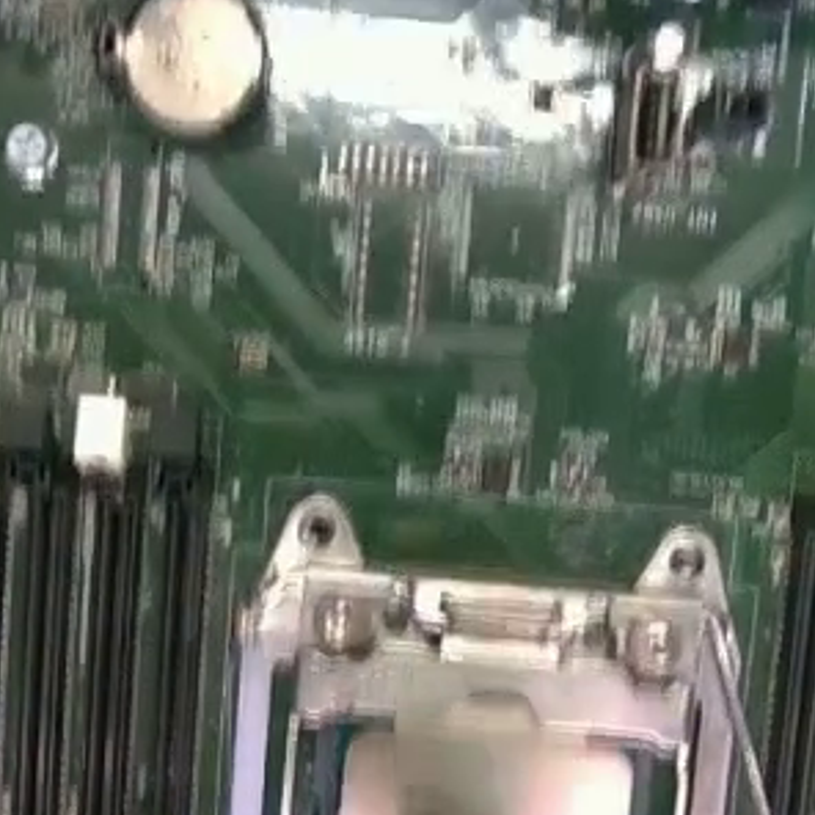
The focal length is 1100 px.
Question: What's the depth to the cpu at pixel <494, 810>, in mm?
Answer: 163 millimeters

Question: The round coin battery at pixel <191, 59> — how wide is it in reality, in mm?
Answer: 21 millimeters

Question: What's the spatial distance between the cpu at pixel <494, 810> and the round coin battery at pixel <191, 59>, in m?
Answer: 0.118 meters

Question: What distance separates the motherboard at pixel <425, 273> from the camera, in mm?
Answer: 165 millimeters

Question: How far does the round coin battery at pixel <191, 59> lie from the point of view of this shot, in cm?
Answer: 15.6 centimeters

